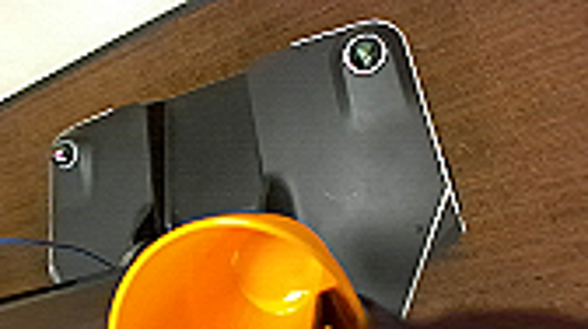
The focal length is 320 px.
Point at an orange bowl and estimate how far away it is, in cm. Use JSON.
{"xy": [236, 281], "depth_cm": 17.7}
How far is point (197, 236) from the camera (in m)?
0.139
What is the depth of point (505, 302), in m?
0.526
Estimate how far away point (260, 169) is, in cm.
47.9
